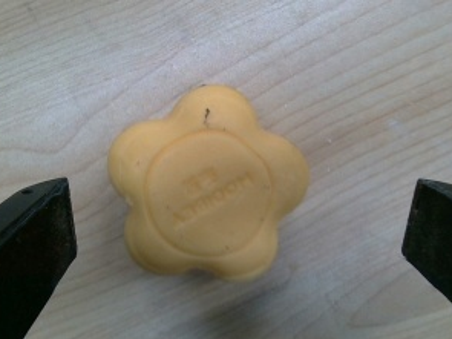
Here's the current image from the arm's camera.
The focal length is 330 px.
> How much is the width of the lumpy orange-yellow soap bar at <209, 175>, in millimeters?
58 mm.
